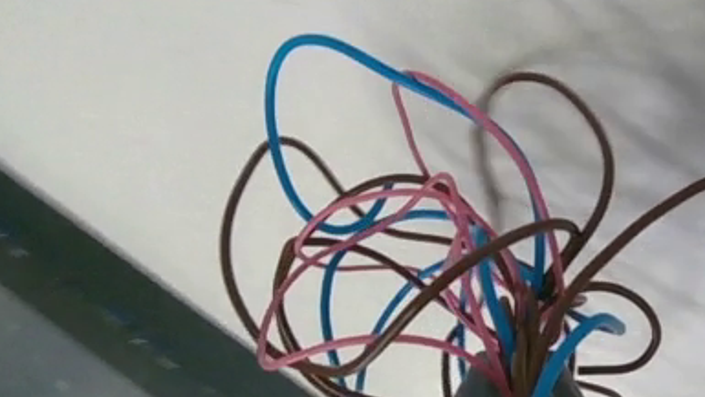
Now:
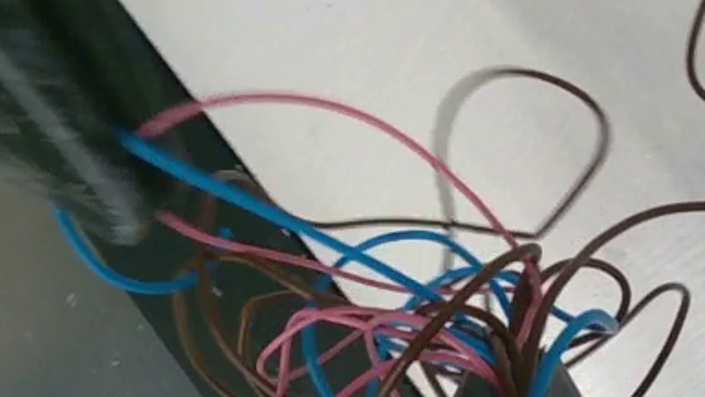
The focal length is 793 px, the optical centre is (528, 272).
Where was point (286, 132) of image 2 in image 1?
out of view
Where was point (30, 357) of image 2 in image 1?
out of view
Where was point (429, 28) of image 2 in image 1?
out of view
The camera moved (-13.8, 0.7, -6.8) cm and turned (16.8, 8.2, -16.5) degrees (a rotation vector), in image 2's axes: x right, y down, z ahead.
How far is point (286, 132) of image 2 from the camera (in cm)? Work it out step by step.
Same point in image 1: out of view, so can't triangulate
Depth by eye ≈ 35.4 cm
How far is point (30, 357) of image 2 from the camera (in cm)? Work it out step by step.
Same point in image 1: out of view, so can't triangulate
Depth by eye ≈ 53.0 cm
